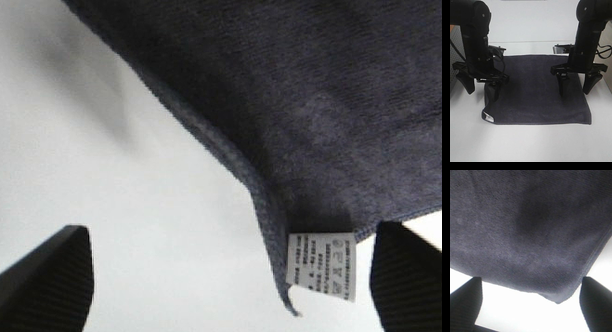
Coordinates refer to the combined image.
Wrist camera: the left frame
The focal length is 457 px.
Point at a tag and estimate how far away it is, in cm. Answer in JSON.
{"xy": [321, 266], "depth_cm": 17.4}
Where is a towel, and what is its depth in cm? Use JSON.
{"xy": [353, 72], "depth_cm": 15.3}
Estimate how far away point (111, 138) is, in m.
0.166
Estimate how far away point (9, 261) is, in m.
0.196
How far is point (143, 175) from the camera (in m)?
0.175
